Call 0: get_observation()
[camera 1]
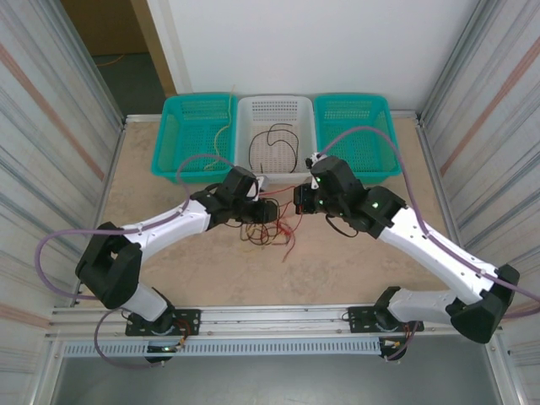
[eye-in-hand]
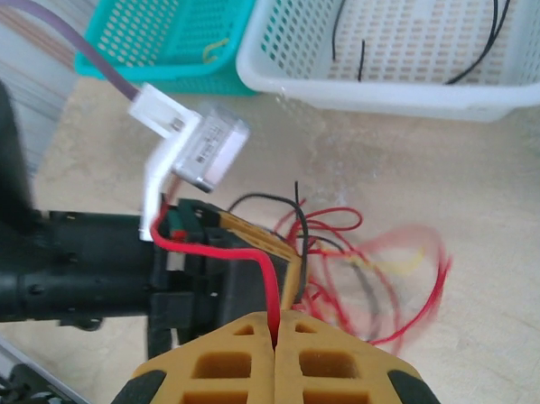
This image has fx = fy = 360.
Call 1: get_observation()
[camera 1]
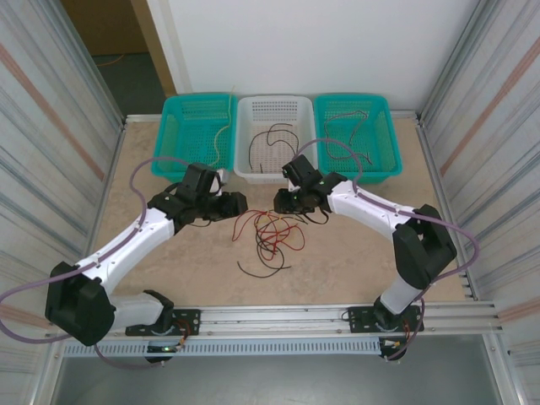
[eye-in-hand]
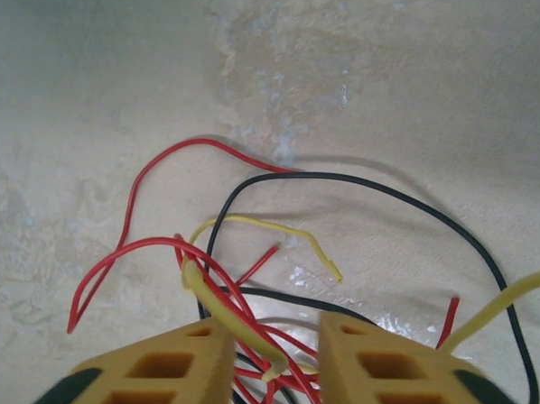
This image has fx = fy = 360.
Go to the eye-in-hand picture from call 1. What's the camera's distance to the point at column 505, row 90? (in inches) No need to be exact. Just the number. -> 6
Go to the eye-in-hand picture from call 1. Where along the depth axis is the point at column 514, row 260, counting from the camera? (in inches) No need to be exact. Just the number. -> 6
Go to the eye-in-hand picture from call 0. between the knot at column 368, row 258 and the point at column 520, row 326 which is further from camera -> knot at column 368, row 258
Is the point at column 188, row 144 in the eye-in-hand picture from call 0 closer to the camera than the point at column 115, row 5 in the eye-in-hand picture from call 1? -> yep
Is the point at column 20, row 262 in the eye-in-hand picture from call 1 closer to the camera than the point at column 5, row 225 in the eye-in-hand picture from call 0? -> nope
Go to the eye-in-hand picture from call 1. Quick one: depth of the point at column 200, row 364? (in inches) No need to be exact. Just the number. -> 3
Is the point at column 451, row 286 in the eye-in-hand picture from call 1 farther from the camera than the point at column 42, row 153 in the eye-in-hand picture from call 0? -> nope
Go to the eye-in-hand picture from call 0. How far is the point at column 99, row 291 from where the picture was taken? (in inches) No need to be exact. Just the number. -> 7
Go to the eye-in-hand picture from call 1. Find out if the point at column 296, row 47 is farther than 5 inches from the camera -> yep
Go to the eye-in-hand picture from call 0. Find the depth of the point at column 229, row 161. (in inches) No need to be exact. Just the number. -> 7
